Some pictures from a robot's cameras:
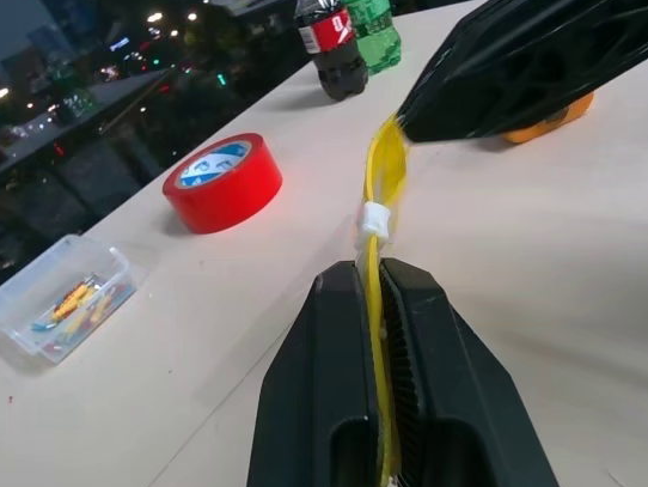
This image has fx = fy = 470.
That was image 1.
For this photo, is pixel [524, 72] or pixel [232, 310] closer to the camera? The closer one is pixel [524, 72].
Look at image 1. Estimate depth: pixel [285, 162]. Close to 0.485 metres.
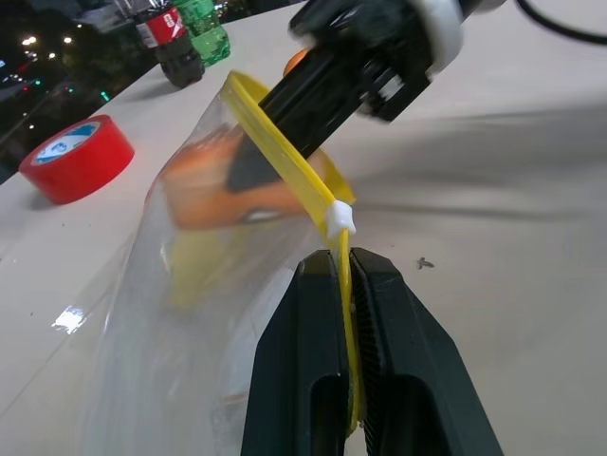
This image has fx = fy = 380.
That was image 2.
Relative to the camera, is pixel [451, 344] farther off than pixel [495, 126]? Nope
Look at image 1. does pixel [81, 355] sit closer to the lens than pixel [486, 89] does Nope
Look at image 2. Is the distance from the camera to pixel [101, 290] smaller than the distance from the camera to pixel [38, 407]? Nope
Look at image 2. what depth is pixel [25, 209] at It's roughly 0.422 metres from the lens.
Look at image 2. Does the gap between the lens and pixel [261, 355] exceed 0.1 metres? Nope
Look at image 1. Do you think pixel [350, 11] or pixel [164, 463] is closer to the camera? Should be pixel [164, 463].
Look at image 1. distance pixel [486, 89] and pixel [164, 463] About 0.232 metres.
